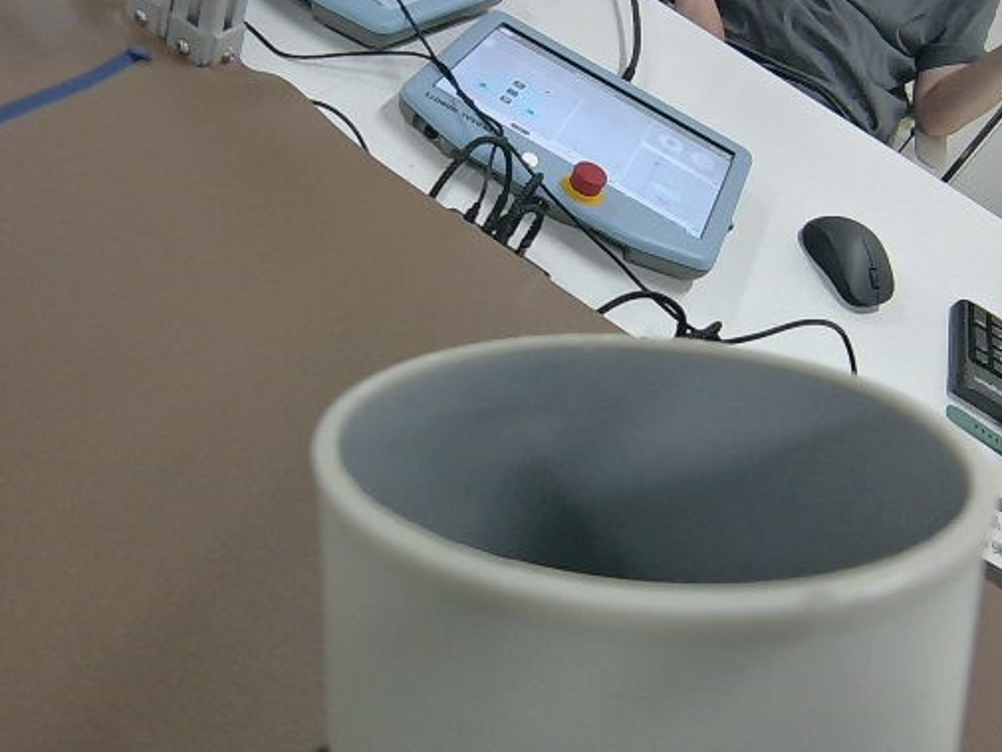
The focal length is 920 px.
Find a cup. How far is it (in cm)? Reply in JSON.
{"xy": [602, 542], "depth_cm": 16.1}
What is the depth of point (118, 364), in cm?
39.8
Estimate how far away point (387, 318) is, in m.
0.47
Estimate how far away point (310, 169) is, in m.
0.53
